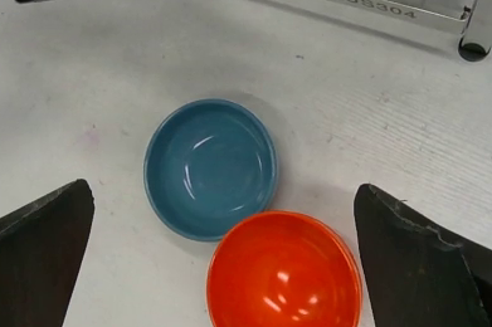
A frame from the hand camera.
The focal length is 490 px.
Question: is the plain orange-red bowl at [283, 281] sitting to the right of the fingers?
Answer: Yes.

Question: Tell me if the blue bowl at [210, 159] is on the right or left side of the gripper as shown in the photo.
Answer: Left.

